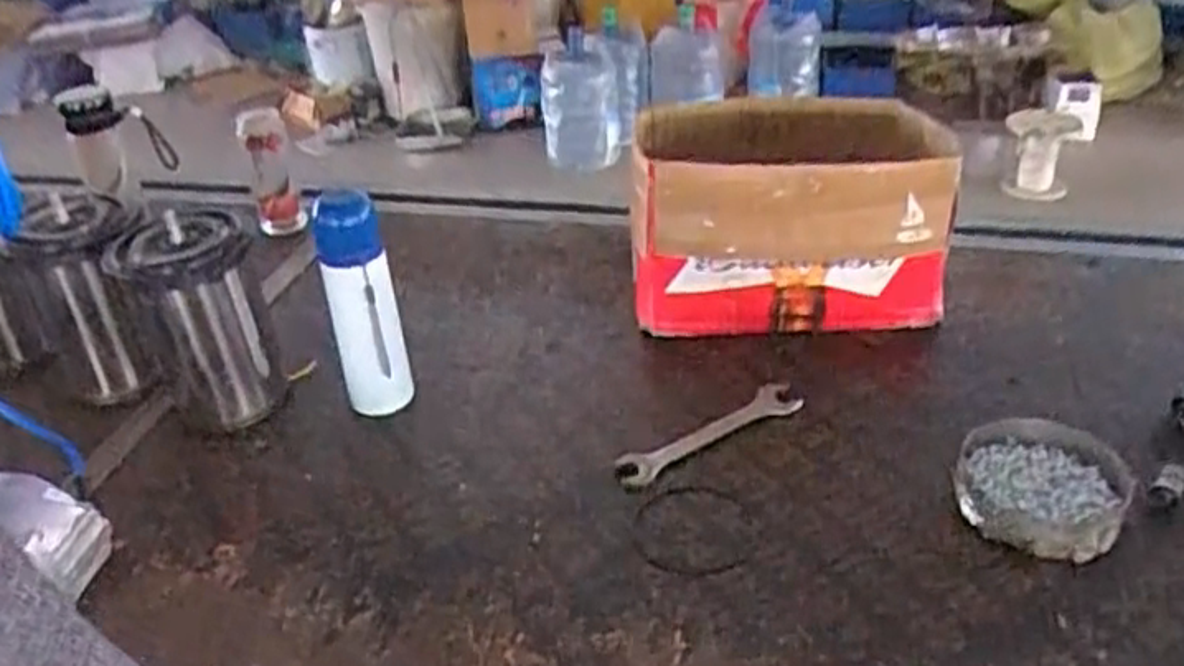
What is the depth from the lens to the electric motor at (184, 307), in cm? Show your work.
Edge pixels: (158, 214), (265, 417)
Real size parallel to the image plane ≈ 24.1 cm
Apparent size = sqrt((265 - 158)^2 + (417 - 214)^2) = 229 px
Focal length ≈ 990 px
Depth = focal length * real size / apparent size = 990 * 24.1 / 229 = 104.2 cm
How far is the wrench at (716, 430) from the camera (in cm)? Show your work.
Edge pixels: (617, 478), (789, 392)
Real size parallel to the image plane ≈ 19.4 cm
Apparent size = sqrt((789 - 617)^2 + (478 - 392)^2) = 192 px
Depth = focal length * real size / apparent size = 990 * 19.4 / 192 = 100.0 cm
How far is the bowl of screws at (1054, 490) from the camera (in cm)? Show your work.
Edge pixels: (952, 486), (1135, 486)
Real size parallel to the image plane ≈ 16.3 cm
Apparent size = 1135 - 952 = 183 px
Depth = focal length * real size / apparent size = 990 * 16.3 / 183 = 88.2 cm
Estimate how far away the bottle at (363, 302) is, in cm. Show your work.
Edge pixels: (335, 189), (385, 417)
Real size parallel to the image plane ≈ 23.9 cm
Apparent size = sqrt((385 - 335)^2 + (417 - 189)^2) = 233 px
Depth = focal length * real size / apparent size = 990 * 23.9 / 233 = 101.5 cm
